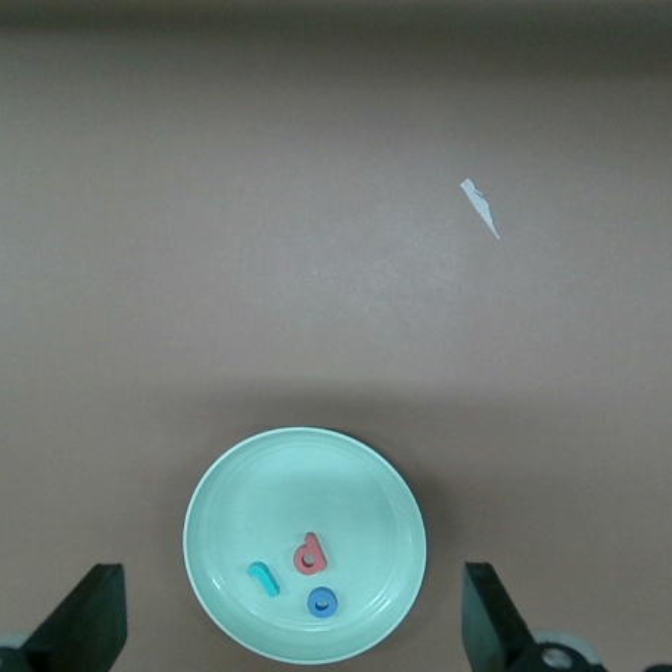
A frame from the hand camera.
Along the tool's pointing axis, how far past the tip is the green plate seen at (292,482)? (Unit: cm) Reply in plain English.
Looks like 30.9 cm.
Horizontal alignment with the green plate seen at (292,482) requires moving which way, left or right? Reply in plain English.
Left!
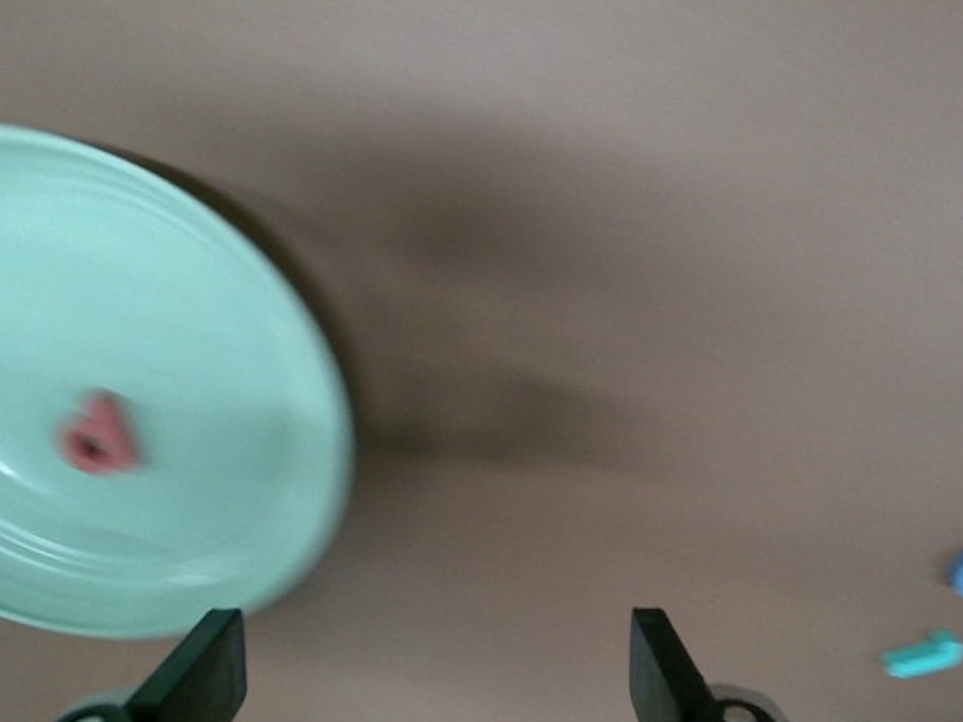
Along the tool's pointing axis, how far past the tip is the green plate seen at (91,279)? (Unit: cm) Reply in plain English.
Looks like 7.2 cm.
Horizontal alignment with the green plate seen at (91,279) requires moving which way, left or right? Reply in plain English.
Left!
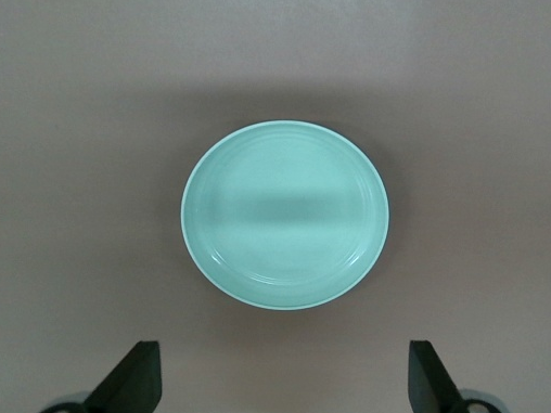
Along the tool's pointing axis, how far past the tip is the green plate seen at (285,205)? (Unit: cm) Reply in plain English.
Looks like 25.8 cm.
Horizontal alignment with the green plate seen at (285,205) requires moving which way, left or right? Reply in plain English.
Left!
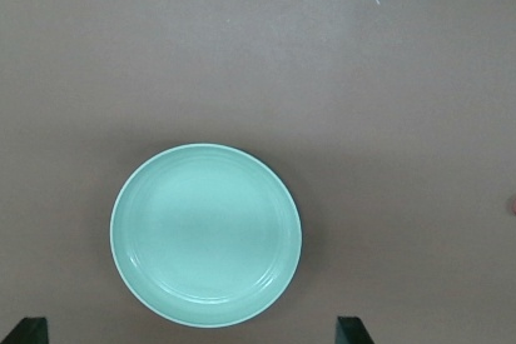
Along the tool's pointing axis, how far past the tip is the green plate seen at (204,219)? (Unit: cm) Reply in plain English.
Looks like 35.0 cm.
